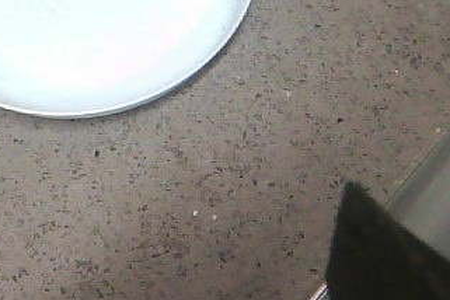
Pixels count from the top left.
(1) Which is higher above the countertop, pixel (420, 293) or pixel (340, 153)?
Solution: pixel (420, 293)
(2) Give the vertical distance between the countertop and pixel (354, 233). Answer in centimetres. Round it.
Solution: 19 cm
